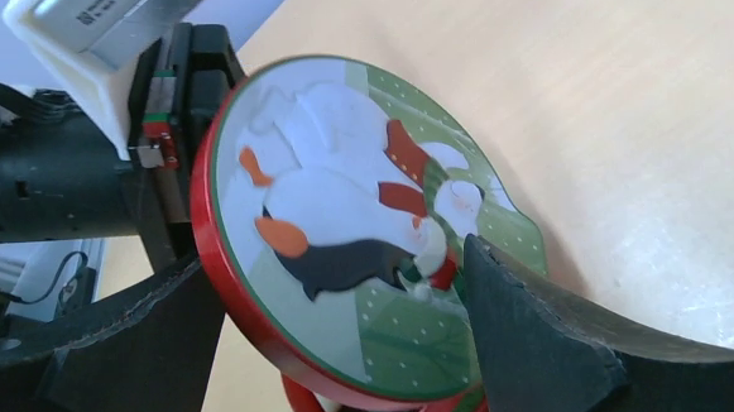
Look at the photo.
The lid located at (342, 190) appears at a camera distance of 14.2 centimetres.
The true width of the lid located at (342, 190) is 8.5 centimetres.
